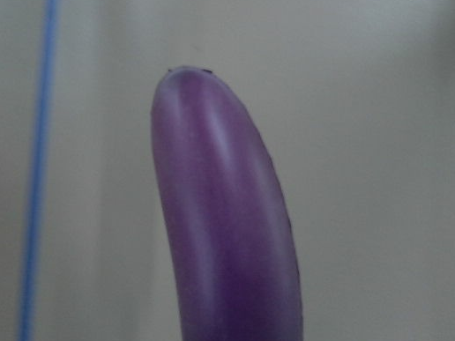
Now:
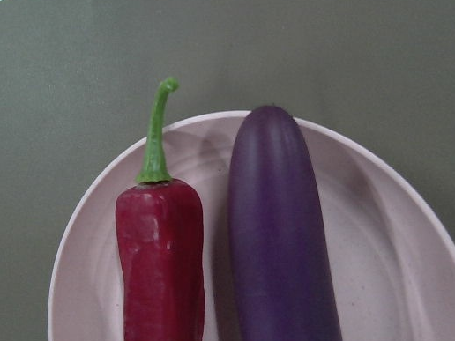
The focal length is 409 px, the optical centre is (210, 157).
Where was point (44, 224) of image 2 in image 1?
out of view
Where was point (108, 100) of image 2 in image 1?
out of view
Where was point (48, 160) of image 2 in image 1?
out of view
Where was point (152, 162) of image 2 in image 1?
out of view
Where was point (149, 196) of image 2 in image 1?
out of view
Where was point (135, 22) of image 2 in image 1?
out of view
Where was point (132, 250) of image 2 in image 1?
out of view
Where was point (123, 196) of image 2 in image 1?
out of view
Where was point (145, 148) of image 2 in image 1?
out of view
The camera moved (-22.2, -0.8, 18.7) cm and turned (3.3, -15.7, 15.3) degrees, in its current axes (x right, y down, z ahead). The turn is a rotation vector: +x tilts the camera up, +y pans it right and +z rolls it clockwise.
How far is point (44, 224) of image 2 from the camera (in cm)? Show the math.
In image 1: out of view, so can't triangulate
Depth: about 26.3 cm
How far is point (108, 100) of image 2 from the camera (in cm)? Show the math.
In image 1: out of view, so can't triangulate
Depth: about 25.4 cm
